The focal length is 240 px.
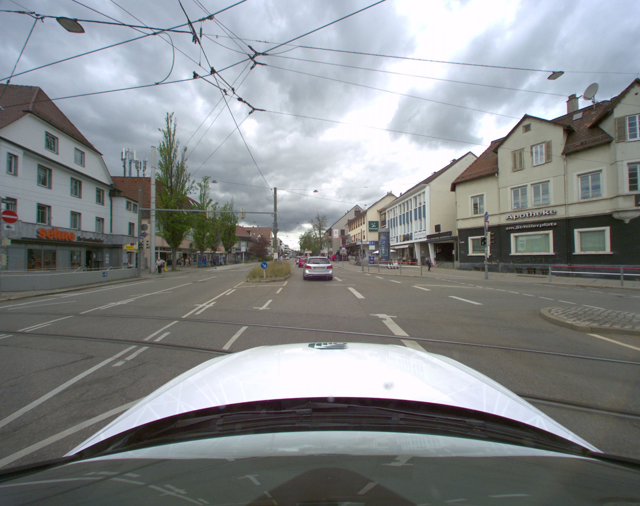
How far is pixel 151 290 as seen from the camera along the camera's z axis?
1090cm

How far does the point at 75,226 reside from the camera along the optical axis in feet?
74.0

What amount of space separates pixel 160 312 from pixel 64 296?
7396mm

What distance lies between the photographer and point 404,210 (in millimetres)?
36879

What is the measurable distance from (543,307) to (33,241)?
95.9ft

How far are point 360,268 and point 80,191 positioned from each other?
28093 mm

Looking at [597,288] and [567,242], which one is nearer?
[597,288]

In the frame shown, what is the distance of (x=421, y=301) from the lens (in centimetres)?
742

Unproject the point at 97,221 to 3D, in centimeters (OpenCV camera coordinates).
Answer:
(-2453, -327, 2594)

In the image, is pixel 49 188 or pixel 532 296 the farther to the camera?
pixel 49 188

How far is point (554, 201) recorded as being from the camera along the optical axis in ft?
59.1

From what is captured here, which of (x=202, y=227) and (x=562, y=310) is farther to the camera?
(x=202, y=227)

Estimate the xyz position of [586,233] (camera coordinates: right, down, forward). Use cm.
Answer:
(1849, -123, 1691)

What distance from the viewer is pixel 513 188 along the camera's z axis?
2026cm

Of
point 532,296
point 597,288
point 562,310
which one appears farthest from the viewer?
point 597,288

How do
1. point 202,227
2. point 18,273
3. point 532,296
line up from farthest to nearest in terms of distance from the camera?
point 202,227, point 18,273, point 532,296

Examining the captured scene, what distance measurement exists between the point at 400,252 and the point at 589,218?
76.3 ft

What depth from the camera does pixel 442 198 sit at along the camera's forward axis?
29.6 m

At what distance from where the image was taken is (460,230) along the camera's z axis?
23854 millimetres

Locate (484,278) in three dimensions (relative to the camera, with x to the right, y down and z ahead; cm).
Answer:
(1032, 171, 1547)

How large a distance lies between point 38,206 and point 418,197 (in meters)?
37.2

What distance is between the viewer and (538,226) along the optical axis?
18.8m

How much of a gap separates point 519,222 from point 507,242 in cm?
181
